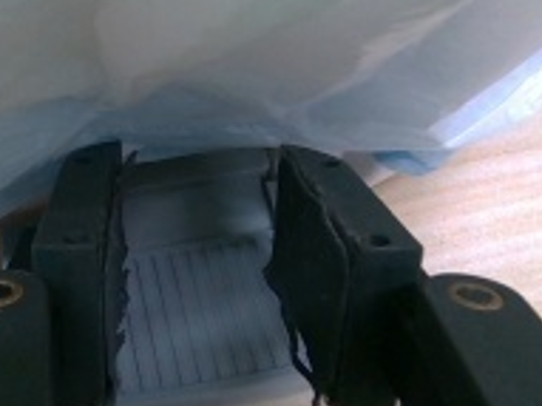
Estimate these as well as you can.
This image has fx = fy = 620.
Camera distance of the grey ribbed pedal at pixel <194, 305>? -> Approximately 0.10 m.
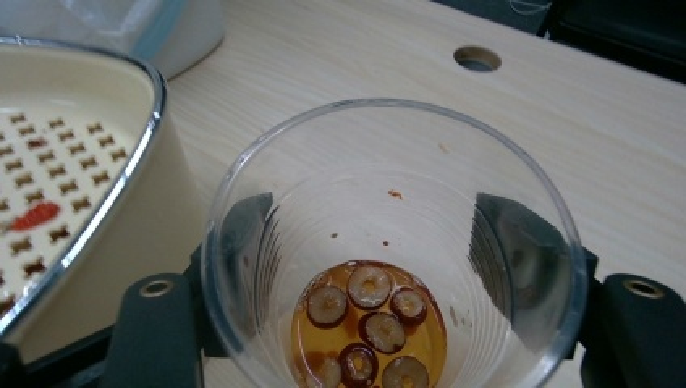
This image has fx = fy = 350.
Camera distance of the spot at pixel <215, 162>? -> Approximately 0.28 m.
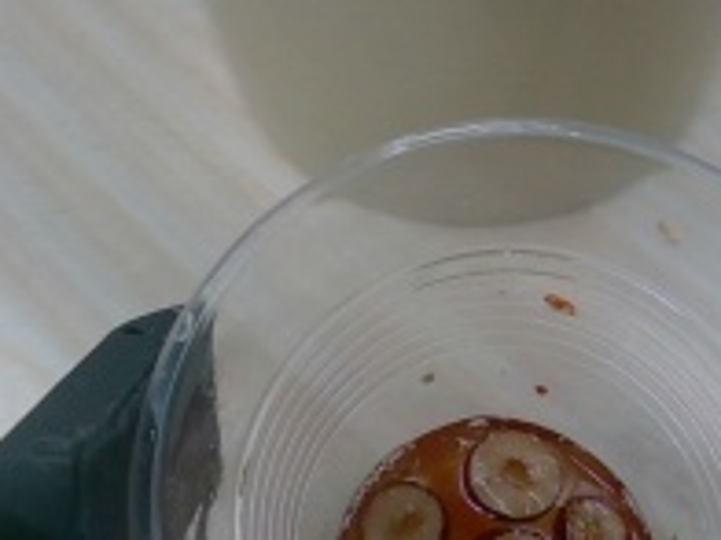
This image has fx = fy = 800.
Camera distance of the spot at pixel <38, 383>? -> Approximately 0.19 m.
